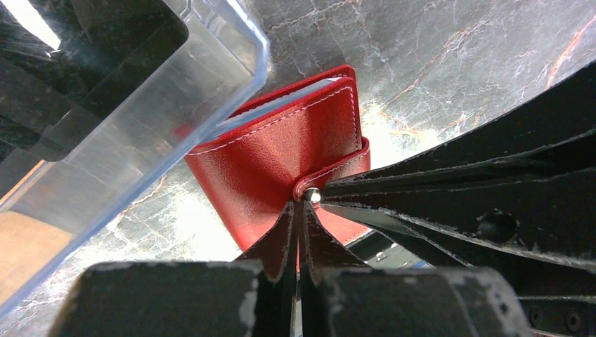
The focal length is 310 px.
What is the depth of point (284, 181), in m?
0.137
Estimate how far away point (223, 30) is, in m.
0.103
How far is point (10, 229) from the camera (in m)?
0.110
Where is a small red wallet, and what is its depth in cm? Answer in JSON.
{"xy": [299, 147], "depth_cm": 13.0}
